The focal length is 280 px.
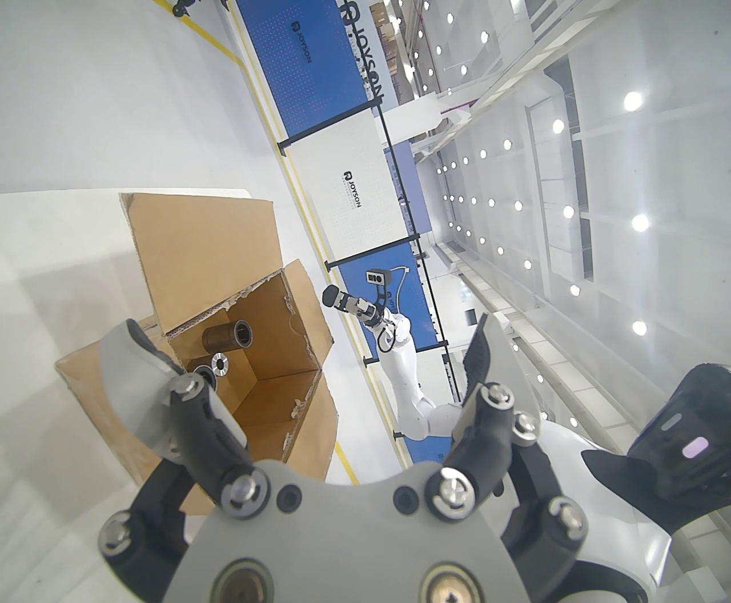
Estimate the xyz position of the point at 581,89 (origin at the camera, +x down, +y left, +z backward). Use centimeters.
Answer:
(-343.3, -367.9, -395.2)

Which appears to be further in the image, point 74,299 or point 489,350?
point 74,299

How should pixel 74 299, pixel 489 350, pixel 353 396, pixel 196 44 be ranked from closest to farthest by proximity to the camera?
pixel 489 350
pixel 74 299
pixel 196 44
pixel 353 396

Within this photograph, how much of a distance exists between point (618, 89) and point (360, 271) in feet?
14.90

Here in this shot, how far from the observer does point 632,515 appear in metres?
0.34

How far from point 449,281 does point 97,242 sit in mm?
7283

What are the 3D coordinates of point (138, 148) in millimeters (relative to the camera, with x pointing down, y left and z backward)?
(-742, 990, -1216)

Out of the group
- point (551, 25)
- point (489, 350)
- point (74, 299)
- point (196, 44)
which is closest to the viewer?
point (489, 350)

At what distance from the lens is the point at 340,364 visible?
2949 mm

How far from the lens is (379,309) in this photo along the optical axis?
740 millimetres

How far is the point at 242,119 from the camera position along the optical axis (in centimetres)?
232.8

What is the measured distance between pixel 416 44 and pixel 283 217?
669.5 cm

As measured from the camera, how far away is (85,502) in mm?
262

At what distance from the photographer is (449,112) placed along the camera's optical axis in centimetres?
564.3

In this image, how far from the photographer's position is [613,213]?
13.425 feet

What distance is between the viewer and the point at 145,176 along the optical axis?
1227 millimetres

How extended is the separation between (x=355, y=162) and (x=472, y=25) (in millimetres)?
5197

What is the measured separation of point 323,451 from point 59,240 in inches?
19.10

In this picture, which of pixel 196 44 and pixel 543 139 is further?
pixel 543 139

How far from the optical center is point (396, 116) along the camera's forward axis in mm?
4966

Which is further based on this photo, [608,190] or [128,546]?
[608,190]

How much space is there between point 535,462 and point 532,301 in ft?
25.42

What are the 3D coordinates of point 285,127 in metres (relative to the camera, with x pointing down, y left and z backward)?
(-1.910, 0.686, -2.851)
